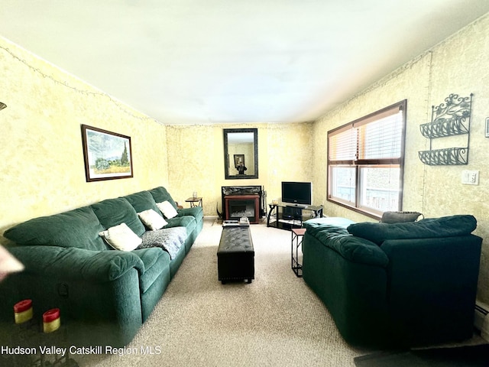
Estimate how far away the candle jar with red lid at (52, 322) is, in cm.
132.4
